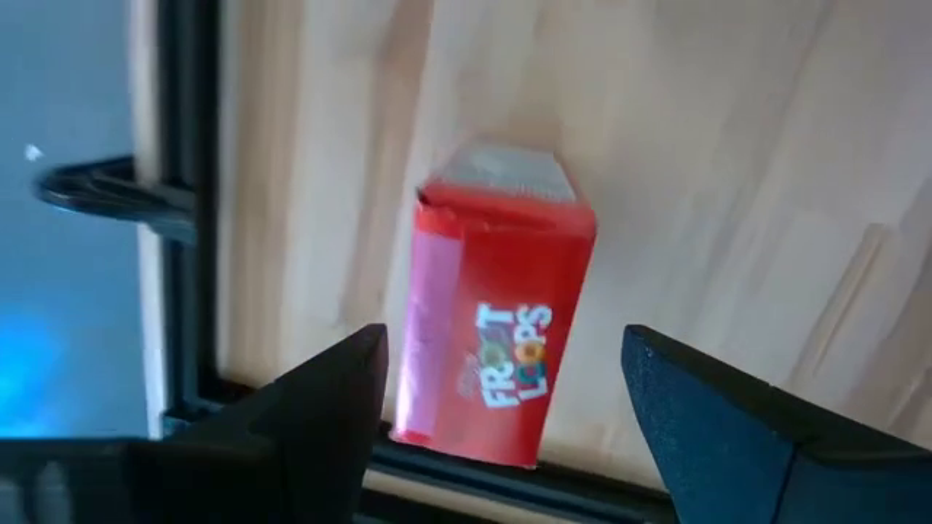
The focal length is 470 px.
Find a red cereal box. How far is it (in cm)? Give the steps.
Location: (503, 216)
Endpoints: (409, 290), (573, 315)
Apparent span = √((573 − 409)² + (315 − 290)²) = 166 px
Physical span ≈ 3.8 cm
Depth = focal length × physical span ÷ apparent span = 470 × 3.8 ÷ 166 = 10.8 cm
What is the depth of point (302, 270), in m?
0.250
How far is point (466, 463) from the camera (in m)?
0.264
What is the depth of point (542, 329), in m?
0.108
